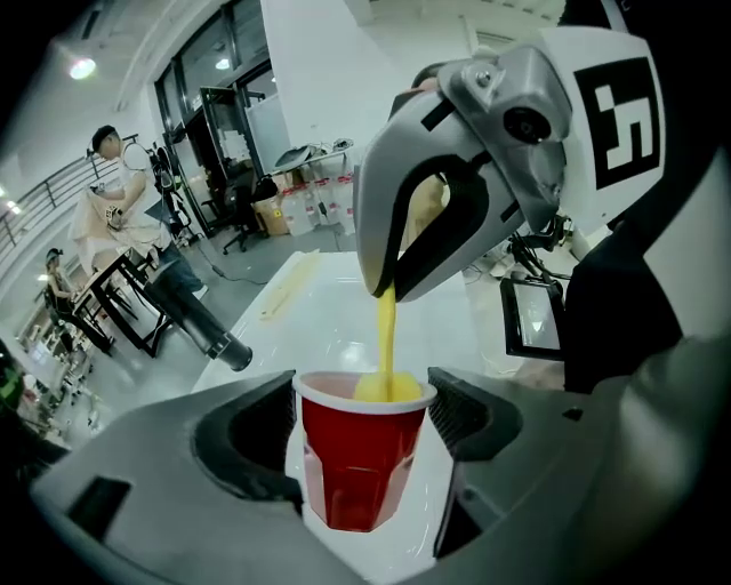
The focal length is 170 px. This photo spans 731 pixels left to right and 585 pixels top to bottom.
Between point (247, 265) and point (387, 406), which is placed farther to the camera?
point (247, 265)

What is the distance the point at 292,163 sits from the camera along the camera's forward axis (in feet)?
4.544

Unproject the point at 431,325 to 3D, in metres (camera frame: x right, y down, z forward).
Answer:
(0.105, 0.055, 0.252)

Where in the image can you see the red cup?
(363, 457)

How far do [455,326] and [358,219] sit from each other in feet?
0.760

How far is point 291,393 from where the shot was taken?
68 millimetres

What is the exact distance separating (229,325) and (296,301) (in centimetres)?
107.7

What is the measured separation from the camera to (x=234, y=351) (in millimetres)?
205

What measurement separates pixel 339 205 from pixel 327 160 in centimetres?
58.2

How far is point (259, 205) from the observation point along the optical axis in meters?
1.794

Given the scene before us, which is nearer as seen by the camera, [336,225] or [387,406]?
[387,406]

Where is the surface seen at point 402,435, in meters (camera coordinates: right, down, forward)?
(0.014, 0.053, 0.050)

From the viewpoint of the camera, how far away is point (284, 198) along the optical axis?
66.08 inches

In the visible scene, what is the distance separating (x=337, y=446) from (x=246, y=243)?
2566mm

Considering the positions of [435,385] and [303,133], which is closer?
[435,385]

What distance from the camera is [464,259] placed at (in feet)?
0.314

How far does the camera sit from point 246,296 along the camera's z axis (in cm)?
120.3

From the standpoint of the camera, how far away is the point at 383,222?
0.263 ft
